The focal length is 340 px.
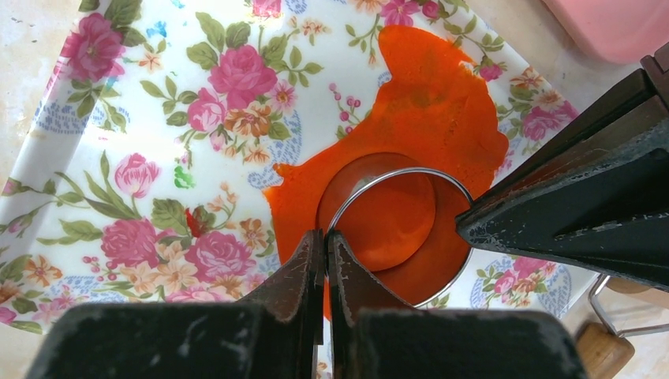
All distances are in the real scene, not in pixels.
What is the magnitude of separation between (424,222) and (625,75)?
14.0cm

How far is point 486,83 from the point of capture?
6.54 inches

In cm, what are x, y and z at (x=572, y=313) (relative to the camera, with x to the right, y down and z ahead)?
(17.7, 9.0, 25.2)

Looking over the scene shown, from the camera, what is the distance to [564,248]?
0.409 ft

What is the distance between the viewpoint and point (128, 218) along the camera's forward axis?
0.500 feet

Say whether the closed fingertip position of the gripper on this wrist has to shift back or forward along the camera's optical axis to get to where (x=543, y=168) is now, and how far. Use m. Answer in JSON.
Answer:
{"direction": "back", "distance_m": 0.030}

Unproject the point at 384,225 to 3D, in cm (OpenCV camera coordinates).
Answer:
(2.5, 1.7, 17.5)

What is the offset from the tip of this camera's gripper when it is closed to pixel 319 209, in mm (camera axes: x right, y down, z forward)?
(-3, -12, 19)

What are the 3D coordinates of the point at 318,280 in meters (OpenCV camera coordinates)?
(-0.005, 0.024, 0.094)

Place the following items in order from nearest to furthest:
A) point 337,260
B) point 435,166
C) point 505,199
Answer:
1. point 337,260
2. point 505,199
3. point 435,166

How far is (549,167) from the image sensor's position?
0.380ft

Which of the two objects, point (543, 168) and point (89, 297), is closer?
point (543, 168)

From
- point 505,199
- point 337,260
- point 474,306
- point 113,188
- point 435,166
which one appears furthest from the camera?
point 474,306

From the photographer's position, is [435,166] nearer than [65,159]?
No

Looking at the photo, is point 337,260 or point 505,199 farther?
point 505,199

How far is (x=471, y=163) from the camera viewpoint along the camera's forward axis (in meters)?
0.18

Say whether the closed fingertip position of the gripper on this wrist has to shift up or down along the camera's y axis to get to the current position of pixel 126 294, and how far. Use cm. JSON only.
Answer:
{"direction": "down", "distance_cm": 3.0}

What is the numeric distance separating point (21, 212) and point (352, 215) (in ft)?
0.45

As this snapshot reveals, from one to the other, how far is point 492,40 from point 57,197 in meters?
0.20

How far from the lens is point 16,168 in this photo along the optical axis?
123mm

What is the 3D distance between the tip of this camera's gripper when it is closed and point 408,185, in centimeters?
5.1

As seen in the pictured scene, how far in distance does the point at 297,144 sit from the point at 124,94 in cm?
7.3

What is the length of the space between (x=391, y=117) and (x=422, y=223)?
2.27 inches

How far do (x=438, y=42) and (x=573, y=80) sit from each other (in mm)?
85

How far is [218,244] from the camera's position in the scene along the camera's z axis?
166mm

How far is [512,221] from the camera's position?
12.9 cm

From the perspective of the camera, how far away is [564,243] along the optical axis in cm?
12.3
